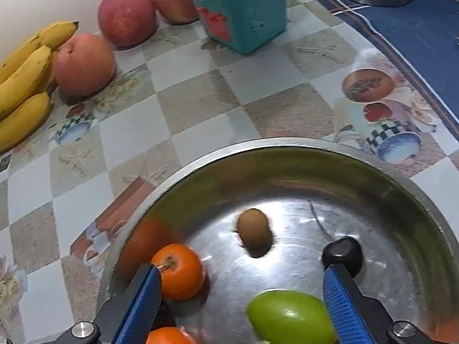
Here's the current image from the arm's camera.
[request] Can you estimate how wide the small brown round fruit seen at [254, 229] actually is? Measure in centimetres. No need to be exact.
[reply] It measures about 2cm.
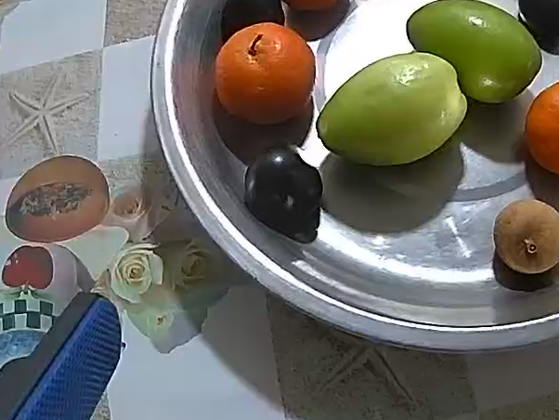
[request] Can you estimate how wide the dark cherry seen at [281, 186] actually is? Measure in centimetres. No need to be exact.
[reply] It measures about 3cm.
